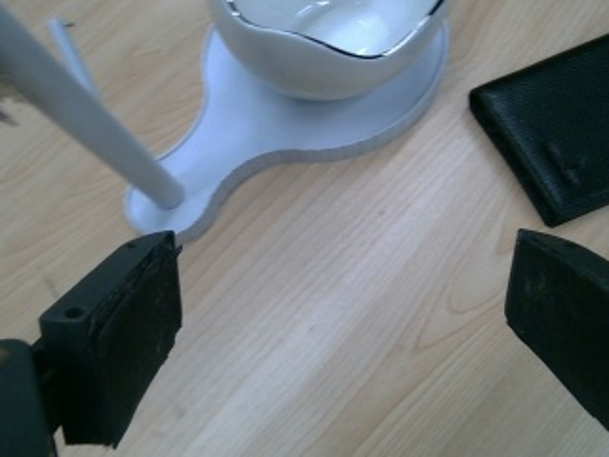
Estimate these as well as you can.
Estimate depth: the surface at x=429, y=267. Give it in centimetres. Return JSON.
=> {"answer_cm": 23.1}
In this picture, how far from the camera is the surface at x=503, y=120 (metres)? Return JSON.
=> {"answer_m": 0.238}
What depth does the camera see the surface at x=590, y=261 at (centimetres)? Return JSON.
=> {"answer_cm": 7.9}
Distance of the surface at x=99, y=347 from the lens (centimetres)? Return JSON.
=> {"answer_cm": 6.4}
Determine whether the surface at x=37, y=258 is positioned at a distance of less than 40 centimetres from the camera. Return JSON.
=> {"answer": true}
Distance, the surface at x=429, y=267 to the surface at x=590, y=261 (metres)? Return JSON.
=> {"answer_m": 0.154}
